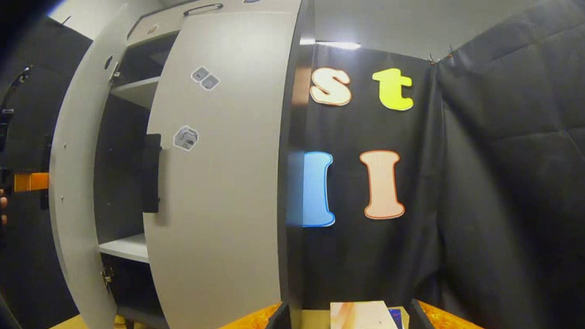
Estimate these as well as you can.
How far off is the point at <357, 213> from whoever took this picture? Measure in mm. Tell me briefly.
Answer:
I'd say 887 mm.
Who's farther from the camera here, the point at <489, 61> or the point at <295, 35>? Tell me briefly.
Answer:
Looks like the point at <489, 61>.
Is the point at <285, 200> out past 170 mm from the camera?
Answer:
yep
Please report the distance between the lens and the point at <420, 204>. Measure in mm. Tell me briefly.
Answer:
910 mm from the camera.
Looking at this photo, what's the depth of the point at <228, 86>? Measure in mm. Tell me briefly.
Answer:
It's about 436 mm away.
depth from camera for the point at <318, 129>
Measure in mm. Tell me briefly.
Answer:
Looks like 979 mm.
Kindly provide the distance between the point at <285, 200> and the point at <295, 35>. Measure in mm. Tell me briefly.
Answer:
~369 mm
